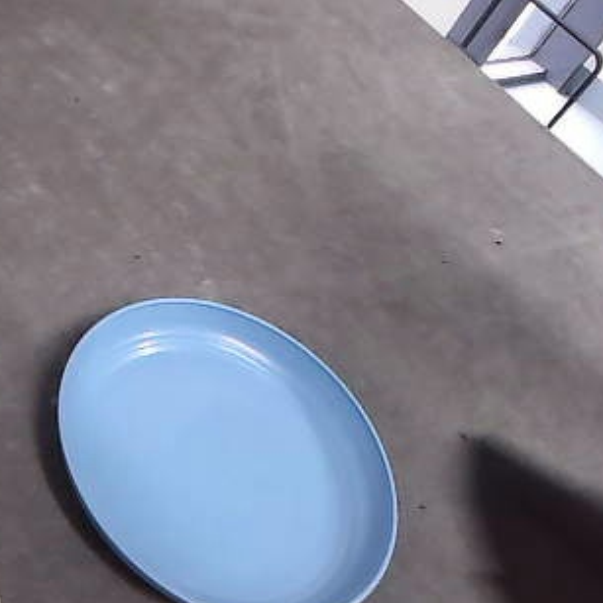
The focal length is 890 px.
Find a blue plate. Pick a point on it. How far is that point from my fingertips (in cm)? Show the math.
Where the fingertips would meet: at (181, 464), depth ≈ 12.3 cm
Blue plate: at (230, 470), depth ≈ 49.4 cm
Ahead = object depth - fingertip depth = 49.4 - 12.3 = 37.1 cm
Right of the fingertips ≈ 3.0 cm
Down from the fingertips ≈ 9.2 cm
Total distance = √(ahead² + right² + down²) = √(37.1² + 3.0² + 9.2²) = 38.3 cm
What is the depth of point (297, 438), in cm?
53.0
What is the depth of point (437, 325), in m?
0.681
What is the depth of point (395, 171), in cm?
82.4
